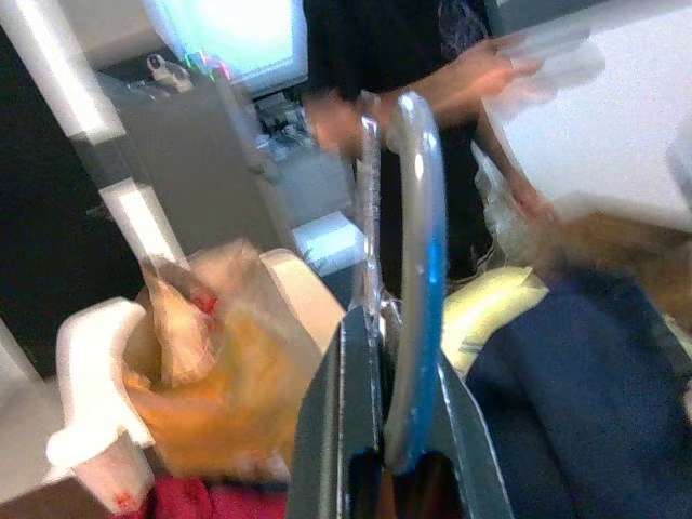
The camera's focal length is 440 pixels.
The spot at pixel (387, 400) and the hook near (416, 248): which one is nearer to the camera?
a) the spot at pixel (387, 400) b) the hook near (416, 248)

b)

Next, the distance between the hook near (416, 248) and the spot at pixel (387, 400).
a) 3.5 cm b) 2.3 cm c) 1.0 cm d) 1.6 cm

a)

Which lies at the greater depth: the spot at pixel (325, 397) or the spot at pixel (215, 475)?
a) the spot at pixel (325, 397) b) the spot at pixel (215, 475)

b)

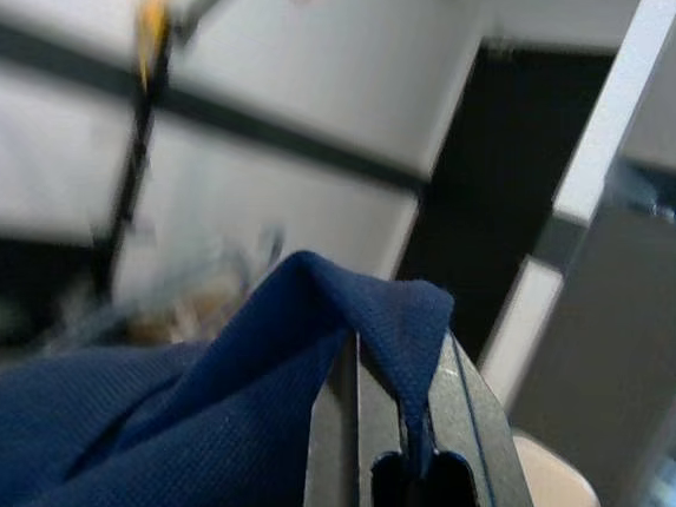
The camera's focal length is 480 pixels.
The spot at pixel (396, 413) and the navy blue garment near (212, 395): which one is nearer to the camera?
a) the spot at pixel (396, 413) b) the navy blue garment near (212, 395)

a)

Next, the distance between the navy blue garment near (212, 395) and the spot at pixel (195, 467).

1.9 cm

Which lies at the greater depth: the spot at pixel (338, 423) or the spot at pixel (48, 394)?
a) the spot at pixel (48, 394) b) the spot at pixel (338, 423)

a)

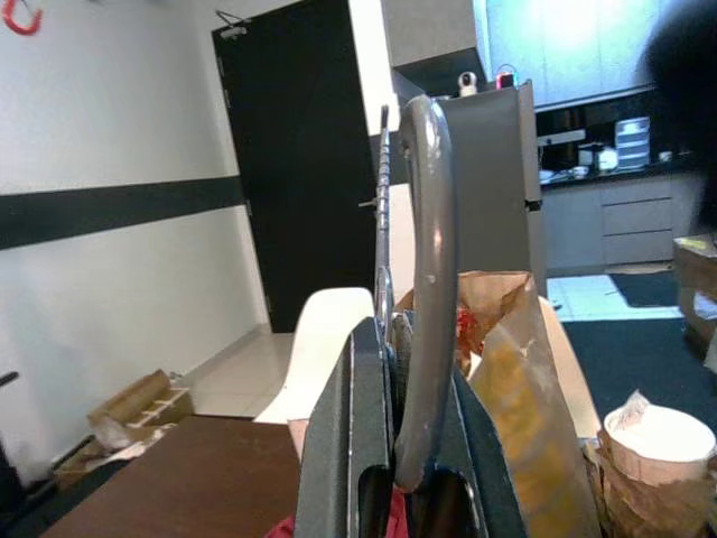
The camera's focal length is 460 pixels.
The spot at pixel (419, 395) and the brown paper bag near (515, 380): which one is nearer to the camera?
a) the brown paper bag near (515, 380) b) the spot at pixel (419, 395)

b)

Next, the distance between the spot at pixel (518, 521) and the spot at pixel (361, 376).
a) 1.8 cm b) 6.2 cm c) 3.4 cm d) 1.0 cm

c)

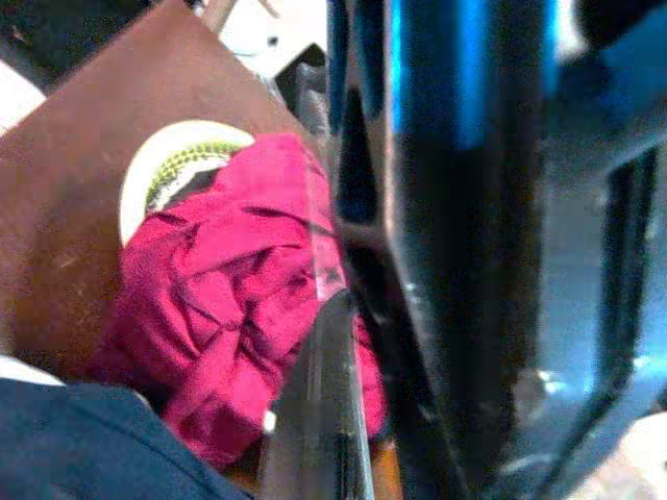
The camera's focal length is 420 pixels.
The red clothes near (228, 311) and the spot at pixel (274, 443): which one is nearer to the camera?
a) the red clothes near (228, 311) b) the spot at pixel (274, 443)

b)

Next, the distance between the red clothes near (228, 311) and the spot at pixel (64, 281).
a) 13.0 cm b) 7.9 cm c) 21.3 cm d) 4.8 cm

a)

